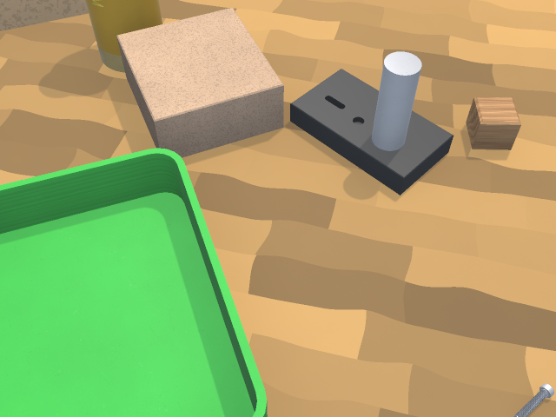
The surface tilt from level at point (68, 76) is 0 deg.
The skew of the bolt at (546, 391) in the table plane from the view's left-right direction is 38 deg.
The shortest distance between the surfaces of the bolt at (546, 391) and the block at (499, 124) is 16 centimeters.
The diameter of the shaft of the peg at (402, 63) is 2 centimeters.
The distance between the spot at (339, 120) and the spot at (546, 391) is 20 centimeters.
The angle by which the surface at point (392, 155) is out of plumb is 88 deg.
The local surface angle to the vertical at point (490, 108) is 90 deg.
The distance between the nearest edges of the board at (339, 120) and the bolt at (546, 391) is 13 centimeters.
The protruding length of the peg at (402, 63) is 6 centimeters.
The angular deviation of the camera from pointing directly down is 39 deg.
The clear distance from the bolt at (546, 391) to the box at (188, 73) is 22 centimeters.
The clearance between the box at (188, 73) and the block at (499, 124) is 12 centimeters.
